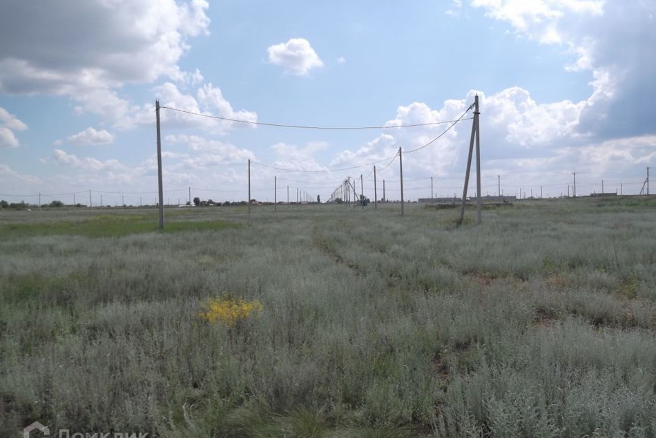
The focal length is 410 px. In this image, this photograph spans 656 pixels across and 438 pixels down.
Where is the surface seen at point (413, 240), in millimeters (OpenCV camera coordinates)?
(3846, 951, 18311)

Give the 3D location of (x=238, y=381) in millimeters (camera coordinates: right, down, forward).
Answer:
(-916, 1667, 4188)

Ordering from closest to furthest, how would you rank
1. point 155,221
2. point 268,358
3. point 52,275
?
1. point 268,358
2. point 52,275
3. point 155,221

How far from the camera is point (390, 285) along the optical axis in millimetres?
9497

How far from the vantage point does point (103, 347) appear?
194 inches

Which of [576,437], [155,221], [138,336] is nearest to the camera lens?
[576,437]

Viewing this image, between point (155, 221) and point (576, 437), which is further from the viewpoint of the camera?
point (155, 221)

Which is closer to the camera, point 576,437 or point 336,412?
point 576,437

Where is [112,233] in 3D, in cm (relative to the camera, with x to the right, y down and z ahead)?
(-1274, 85, 2425)

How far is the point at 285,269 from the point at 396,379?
6749 mm

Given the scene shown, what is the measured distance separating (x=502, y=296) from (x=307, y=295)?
11.8 feet

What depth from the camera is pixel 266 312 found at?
6325mm

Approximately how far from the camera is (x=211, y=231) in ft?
79.9

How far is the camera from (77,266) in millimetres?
11489

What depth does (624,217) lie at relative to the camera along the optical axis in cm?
2923

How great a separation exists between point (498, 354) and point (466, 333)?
0.95 m

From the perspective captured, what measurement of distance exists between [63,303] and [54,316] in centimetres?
143

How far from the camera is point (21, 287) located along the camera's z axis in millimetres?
8583

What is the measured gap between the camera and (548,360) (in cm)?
425

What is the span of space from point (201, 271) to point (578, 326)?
26.7ft

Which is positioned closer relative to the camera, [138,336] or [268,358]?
[268,358]

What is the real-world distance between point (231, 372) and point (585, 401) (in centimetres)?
329

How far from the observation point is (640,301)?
713 cm
